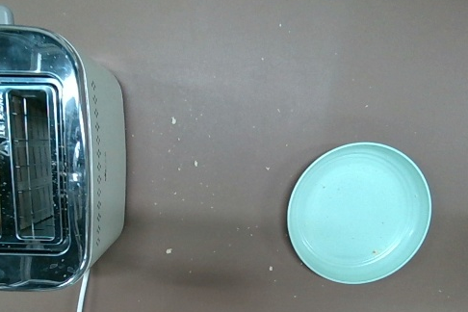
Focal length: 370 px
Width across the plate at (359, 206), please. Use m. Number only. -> 0.196
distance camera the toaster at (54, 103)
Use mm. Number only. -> 330
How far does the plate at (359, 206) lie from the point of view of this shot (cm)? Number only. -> 52.1
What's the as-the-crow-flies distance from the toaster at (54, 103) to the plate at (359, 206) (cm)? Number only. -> 41.0
